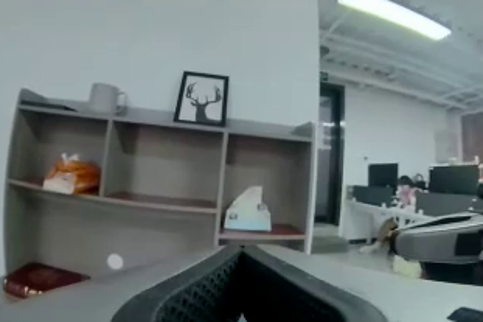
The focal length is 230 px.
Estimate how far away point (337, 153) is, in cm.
359.9
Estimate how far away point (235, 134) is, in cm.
65.2
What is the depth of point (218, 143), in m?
0.748
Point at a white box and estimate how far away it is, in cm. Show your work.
Pixel: (246, 212)
Endpoints: (247, 189), (247, 231)
Apparent span = 231 - 189 = 42 px
Actual span ~ 12.1 cm
Depth = focal length * actual span / apparent span = 230 * 12.1 / 42 = 66.3 cm
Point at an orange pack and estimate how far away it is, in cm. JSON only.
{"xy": [67, 178], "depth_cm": 52.8}
